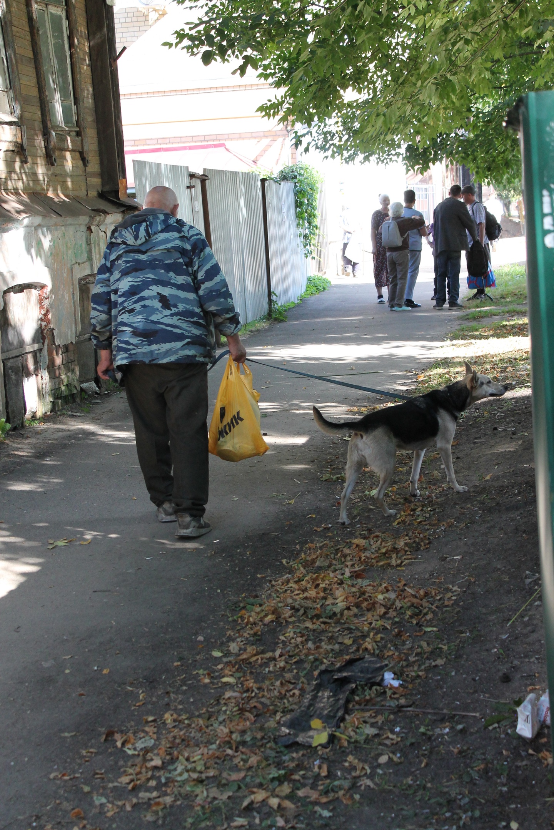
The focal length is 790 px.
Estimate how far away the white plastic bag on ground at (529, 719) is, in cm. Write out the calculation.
Opposite edges: (531, 693), (529, 739)
Physical size: about 16.2 cm
Size in the image = sqrt((531 - 529)^2 + (739 - 693)^2) = 46 px
Depth = focal length * physical size / size in the image = 790 * 16.2 / 46 = 278.2 cm
